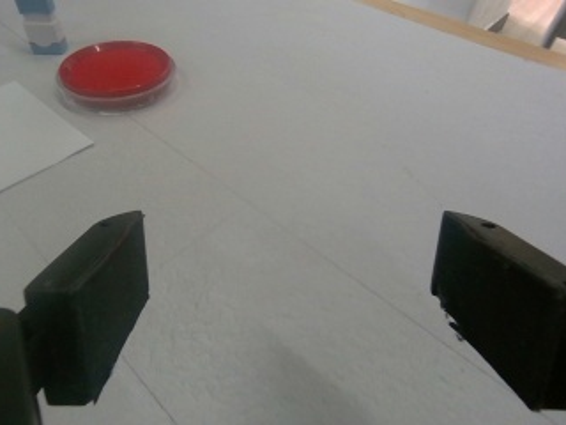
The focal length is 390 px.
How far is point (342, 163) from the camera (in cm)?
22.6
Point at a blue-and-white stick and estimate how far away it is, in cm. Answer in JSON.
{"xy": [39, 25], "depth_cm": 28.9}
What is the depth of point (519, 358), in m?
0.071
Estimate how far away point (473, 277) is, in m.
0.082
